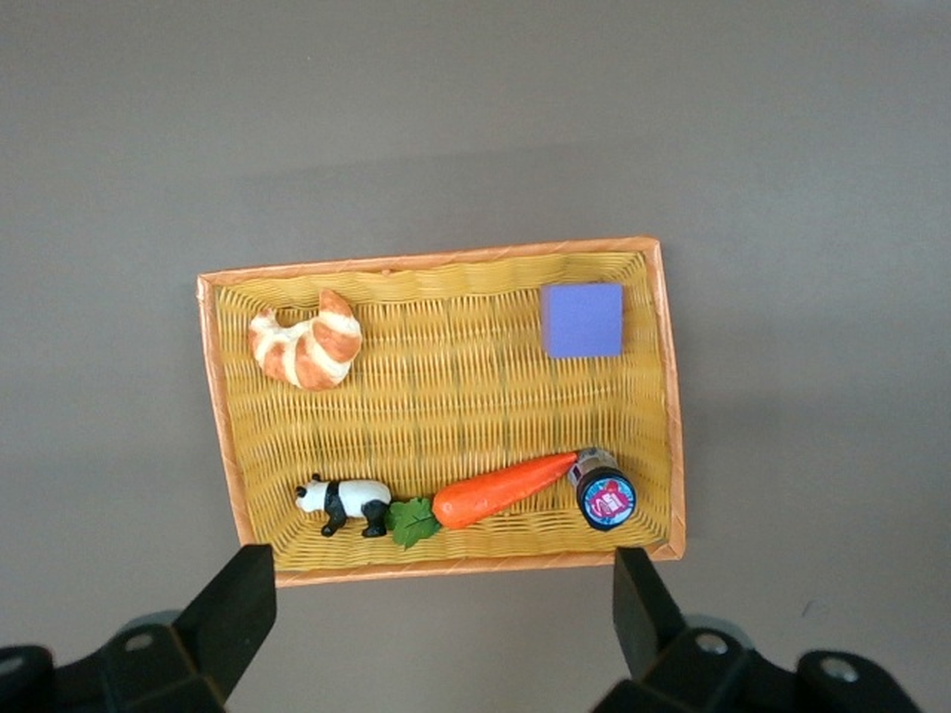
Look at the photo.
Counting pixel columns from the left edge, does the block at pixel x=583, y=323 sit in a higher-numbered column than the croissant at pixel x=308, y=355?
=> yes
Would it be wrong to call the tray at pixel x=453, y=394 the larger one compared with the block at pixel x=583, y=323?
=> no
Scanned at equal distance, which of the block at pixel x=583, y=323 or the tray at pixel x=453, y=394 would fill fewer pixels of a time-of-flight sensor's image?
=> the block
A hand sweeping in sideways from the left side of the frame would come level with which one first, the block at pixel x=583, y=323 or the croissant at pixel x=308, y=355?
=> the croissant
